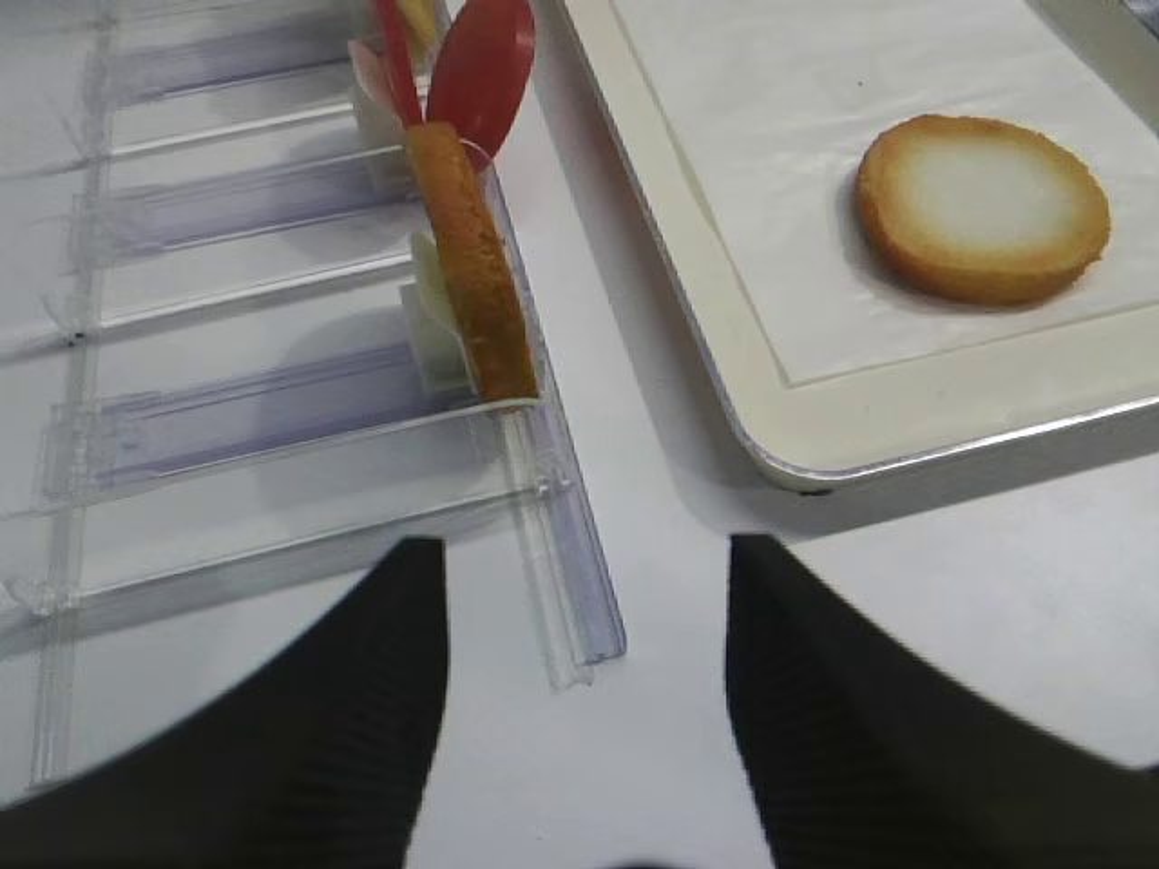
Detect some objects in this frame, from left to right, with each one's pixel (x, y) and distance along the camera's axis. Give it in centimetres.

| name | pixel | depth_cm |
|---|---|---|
| clear acrylic rack | [230, 372] | 34.8 |
| brown oblong food piece | [482, 292] | 25.6 |
| red plastic spoon | [486, 58] | 36.1 |
| white paper sheet | [772, 105] | 42.0 |
| beige tray | [824, 435] | 32.0 |
| round golden-brown pastry | [977, 210] | 35.5 |

